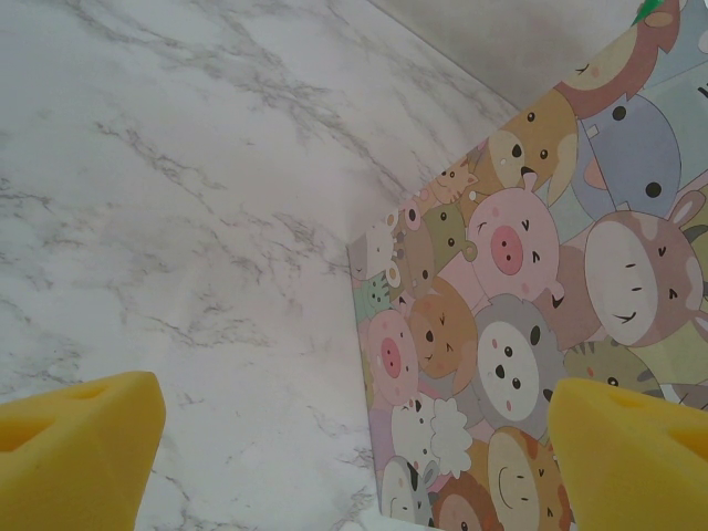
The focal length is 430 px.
**Which is farther away in this picture, the surface at <19, 64> or the cartoon-printed paper bag at <531, 310>?
(a) the cartoon-printed paper bag at <531, 310>
(b) the surface at <19, 64>**
(b) the surface at <19, 64>

**Which is farther away in this picture, the surface at <667, 225> or the surface at <416, 449>?
(a) the surface at <667, 225>
(b) the surface at <416, 449>**
(b) the surface at <416, 449>

**Which is farther away in this picture, the surface at <672, 240> or the surface at <424, 353>?
(a) the surface at <424, 353>
(b) the surface at <672, 240>**
(a) the surface at <424, 353>

**Give me the range from the camera to the surface at <365, 135>.
(a) 107.5 centimeters
(b) 68.2 centimeters
(c) 43.2 centimeters
(d) 27.4 centimeters**
(c) 43.2 centimeters

**How far is the surface at <332, 201> from where the picture was taken?
(a) 73.9 centimeters
(b) 38.4 centimeters**
(b) 38.4 centimeters

